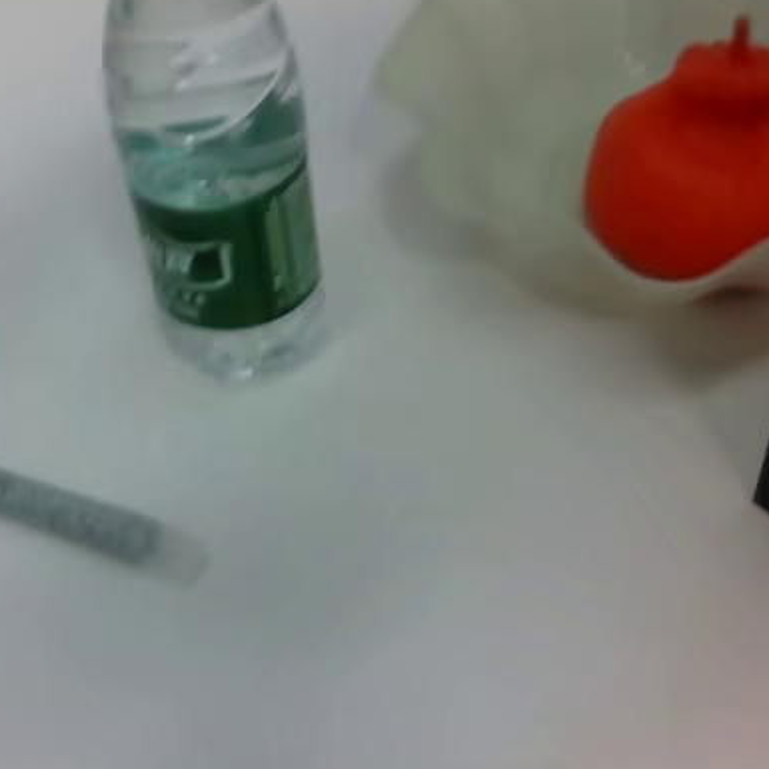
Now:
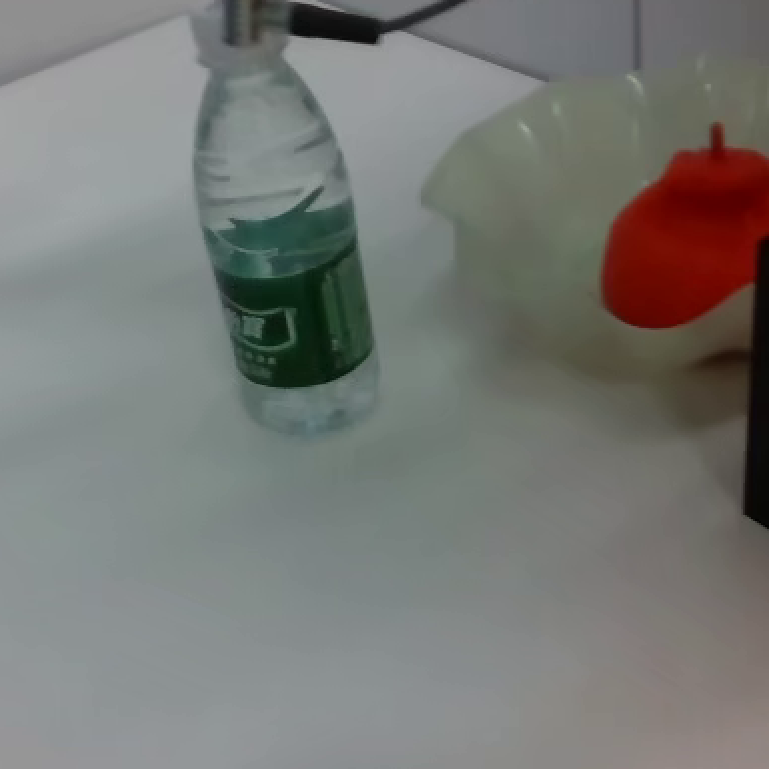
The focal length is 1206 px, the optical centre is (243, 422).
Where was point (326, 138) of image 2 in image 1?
[274, 27]
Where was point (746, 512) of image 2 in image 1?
[755, 499]
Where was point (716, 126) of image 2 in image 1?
[741, 20]
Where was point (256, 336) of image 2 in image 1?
[183, 271]
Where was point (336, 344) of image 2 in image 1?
[279, 281]
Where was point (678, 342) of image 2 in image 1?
[686, 290]
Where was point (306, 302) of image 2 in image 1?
[247, 237]
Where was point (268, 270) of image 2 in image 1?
[201, 198]
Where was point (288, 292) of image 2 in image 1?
[225, 225]
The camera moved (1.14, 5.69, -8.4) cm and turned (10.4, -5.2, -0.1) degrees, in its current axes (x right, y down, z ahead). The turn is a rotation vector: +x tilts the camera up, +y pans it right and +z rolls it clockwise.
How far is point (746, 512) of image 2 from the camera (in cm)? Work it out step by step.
In image 1: (755, 499)
Lens distortion: small
With the camera's turn undone = (755, 499) rotated by (-10.4, 5.2, 0.1) degrees = (907, 734)
Shift in y = 734 - 512 = 222 px
Pixels from centre = 734 - 422 = 312 px
Depth = (focal length * move down - pixels from centre * move ahead) / shift = (1206 * 5.69 - 312 * (-8.4)) / 222 = (6862.14 - (-2620.8)) / 222 = 9482.94 / 222 = 42.7 cm
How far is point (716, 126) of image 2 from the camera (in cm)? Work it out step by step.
In image 1: (741, 20)
Lens distortion: small
With the camera's turn undone = (741, 20) rotated by (-10.4, 5.2, 0.1) degrees = (850, 241)
Shift in x = 850 - 716 = 134 px
Pixels from centre = 850 - 243 = 607 px
Depth = (focal length * move right - pixels from centre * move ahead) / shift = (1206 * 1.14 - 607 * (-8.4)) / 134 = (1374.84 - (-5098.8)) / 134 = 6473.64 / 134 = 48.3 cm
